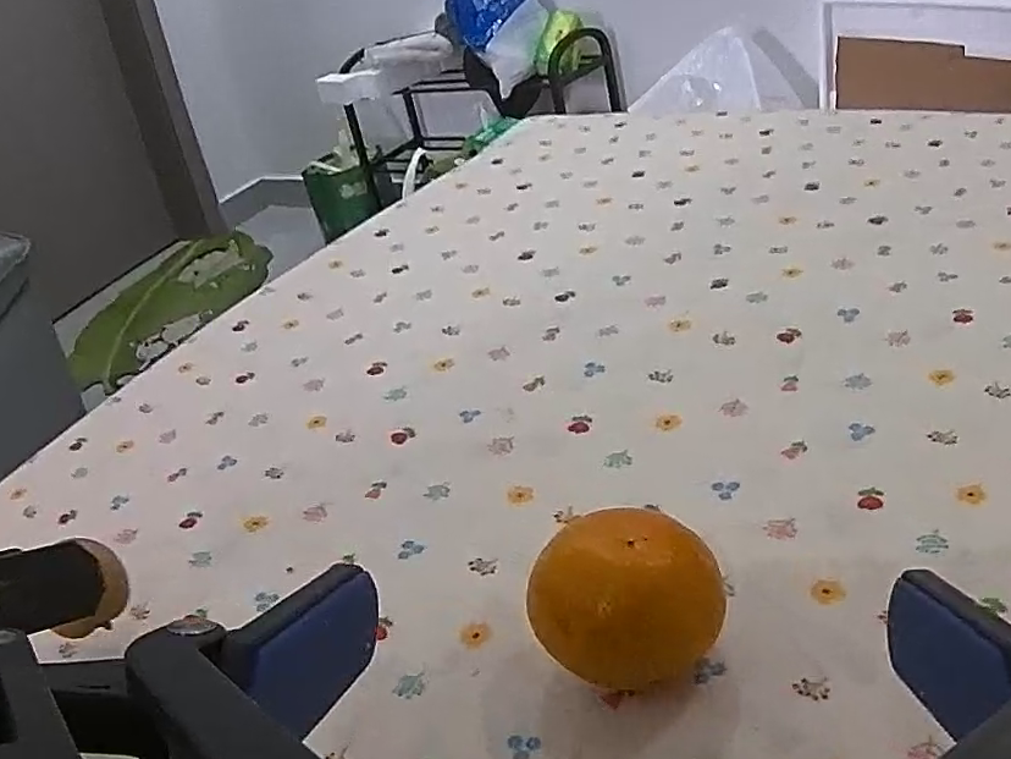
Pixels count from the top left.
Question: Determine the physical width of the orange at pixel (626, 590). Answer in centimetres.
Answer: 4.0 centimetres

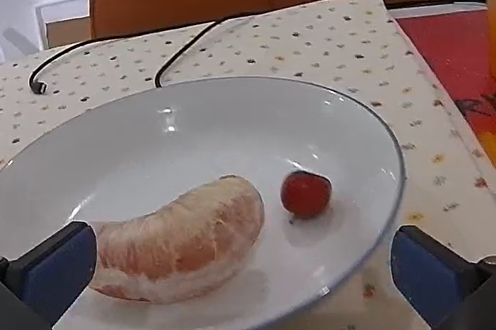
Question: Determine the physical width of the dark red fruit at pixel (303, 190). Answer in centimetres.
Answer: 2.3 centimetres

